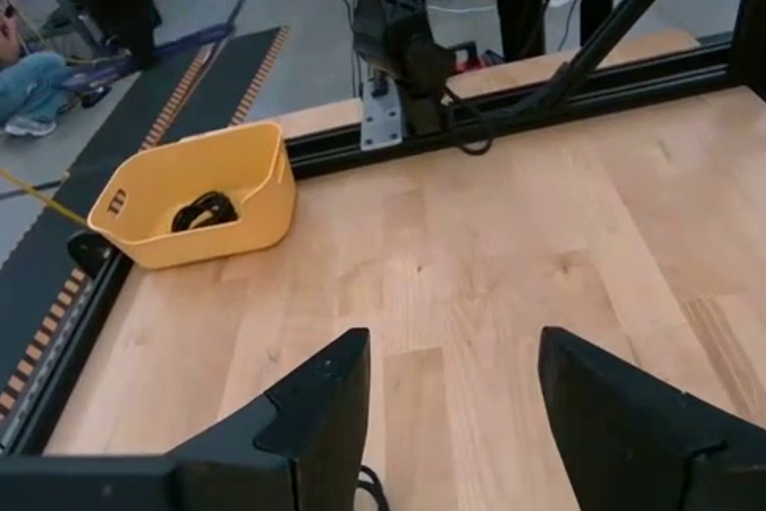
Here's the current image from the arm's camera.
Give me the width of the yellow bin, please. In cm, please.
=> 21 cm
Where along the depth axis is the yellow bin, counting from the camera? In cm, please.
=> 60 cm
